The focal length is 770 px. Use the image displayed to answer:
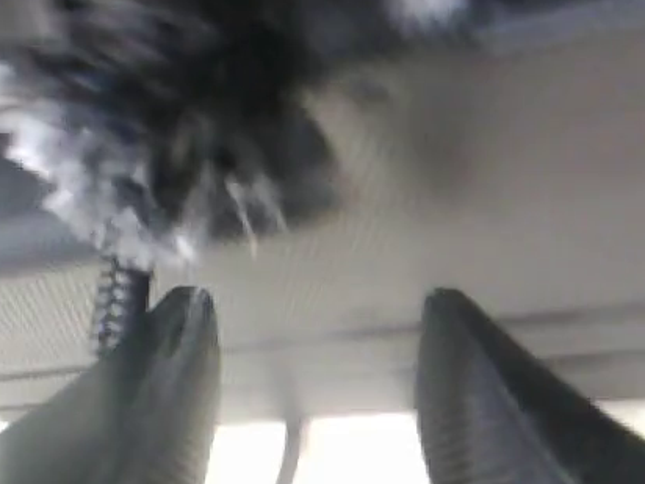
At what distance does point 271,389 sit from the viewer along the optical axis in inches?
10.40

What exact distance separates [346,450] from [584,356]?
0.111m

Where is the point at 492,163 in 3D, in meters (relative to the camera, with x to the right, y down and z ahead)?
(0.028, -0.013, 0.128)

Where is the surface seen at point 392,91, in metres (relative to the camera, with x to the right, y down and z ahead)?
(0.010, -0.022, 0.111)

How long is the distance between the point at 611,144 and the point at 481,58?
0.108ft

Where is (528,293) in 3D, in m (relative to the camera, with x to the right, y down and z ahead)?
(0.047, 0.012, 0.179)

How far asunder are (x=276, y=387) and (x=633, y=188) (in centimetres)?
15.5

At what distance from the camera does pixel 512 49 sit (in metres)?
0.102

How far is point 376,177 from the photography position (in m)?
0.133

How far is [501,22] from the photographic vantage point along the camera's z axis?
98 mm

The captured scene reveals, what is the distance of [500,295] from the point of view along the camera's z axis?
0.180 metres

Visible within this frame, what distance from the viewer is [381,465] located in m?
0.291

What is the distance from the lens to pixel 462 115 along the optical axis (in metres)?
0.116

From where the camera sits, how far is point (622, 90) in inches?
4.33

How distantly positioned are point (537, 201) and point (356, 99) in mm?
46

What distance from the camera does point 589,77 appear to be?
0.352 ft
